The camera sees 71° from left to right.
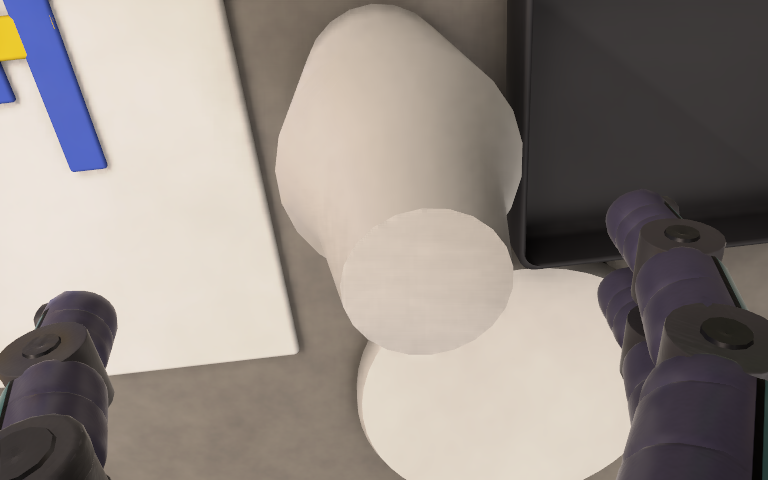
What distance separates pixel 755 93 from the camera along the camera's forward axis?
22.7cm

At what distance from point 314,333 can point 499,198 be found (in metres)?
0.196

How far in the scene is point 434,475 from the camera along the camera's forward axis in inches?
12.28

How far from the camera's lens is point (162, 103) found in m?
0.211

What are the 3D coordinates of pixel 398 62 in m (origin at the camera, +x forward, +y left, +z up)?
(0.113, -0.003, 0.037)

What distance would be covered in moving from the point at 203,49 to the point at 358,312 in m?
0.155

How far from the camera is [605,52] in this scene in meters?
0.215

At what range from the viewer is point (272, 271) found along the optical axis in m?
0.250

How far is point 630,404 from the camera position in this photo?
0.245ft

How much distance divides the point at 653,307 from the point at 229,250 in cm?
20.5

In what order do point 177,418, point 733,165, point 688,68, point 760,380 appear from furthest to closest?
point 177,418, point 733,165, point 688,68, point 760,380

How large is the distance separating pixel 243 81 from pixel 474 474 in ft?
0.813

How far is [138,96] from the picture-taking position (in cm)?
20.9

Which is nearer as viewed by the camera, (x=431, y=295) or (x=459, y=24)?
(x=431, y=295)

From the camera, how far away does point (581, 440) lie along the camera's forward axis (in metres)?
0.305

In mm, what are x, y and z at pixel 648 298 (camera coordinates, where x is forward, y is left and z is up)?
(69, -34, -7)

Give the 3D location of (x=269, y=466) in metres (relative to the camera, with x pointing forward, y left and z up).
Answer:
(0.320, 0.068, -0.135)

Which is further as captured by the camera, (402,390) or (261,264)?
(402,390)

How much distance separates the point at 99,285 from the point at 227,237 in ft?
0.215

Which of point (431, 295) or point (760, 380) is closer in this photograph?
point (760, 380)

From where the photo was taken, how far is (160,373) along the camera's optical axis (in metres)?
0.282

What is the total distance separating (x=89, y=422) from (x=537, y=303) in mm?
220

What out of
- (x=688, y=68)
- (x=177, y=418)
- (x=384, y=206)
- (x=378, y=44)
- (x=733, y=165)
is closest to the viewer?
(x=384, y=206)
